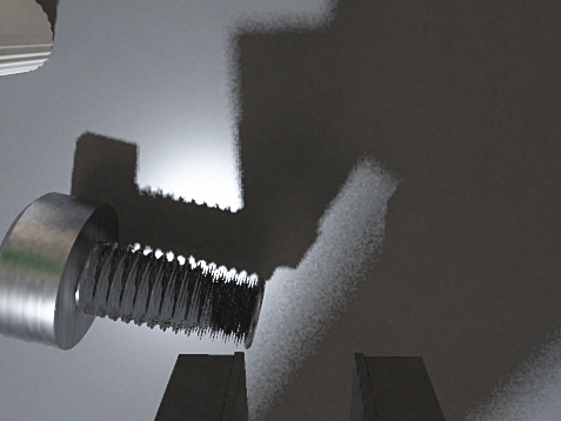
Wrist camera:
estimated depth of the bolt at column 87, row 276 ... 10 cm
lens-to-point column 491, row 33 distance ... 11 cm
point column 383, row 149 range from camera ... 12 cm
